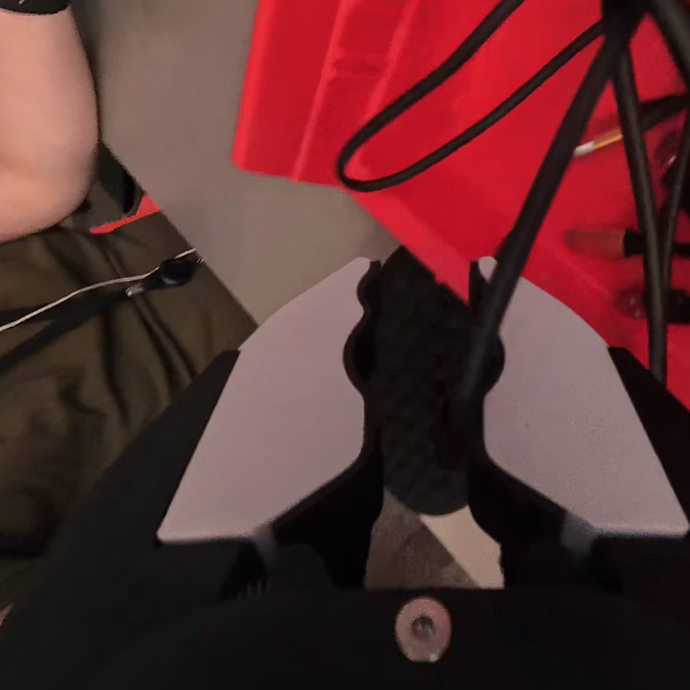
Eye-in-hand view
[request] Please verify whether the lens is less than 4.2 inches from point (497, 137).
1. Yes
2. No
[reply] 2.
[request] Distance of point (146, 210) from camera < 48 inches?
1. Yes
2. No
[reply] 1.
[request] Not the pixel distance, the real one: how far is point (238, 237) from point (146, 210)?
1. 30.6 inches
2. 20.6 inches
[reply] 2.
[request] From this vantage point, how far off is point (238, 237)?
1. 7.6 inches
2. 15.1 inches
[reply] 2.
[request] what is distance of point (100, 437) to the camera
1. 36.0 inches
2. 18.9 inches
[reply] 2.
